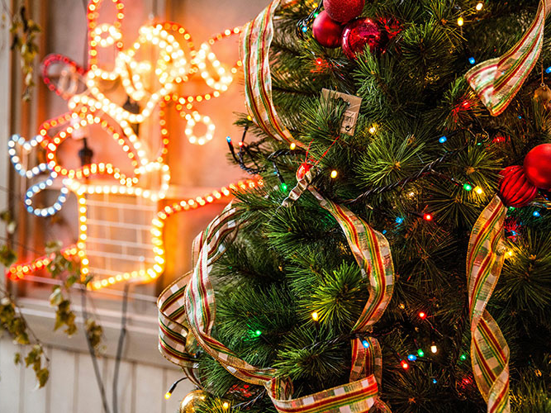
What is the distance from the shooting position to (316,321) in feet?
2.00

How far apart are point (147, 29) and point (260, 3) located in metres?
0.32

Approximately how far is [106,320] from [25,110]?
2.44 feet

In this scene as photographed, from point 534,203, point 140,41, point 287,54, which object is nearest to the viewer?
point 534,203

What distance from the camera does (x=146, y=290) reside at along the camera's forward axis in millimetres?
1439

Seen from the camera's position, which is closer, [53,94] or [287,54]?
[287,54]

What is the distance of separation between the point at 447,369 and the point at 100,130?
1265 millimetres

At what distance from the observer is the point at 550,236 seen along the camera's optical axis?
0.55 meters

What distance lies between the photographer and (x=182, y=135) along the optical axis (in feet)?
4.68

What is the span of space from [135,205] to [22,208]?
1.53ft

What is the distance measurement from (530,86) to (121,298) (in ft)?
4.12

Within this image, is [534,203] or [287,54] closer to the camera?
[534,203]

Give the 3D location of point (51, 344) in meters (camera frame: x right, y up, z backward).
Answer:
(-0.72, -0.44, -1.57)

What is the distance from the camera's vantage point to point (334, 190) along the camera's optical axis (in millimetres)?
644

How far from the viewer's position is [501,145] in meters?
0.60

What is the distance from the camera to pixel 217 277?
78 cm

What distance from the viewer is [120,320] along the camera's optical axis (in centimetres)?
147

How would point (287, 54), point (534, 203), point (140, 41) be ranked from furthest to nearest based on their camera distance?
point (140, 41)
point (287, 54)
point (534, 203)

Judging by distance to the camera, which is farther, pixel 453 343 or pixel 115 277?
pixel 115 277

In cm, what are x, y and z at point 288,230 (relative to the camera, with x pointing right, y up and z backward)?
(2, -3, -63)

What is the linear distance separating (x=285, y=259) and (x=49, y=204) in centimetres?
120

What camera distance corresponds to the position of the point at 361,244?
0.54 metres

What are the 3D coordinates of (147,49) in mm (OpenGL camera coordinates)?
(-370, 453, -1416)
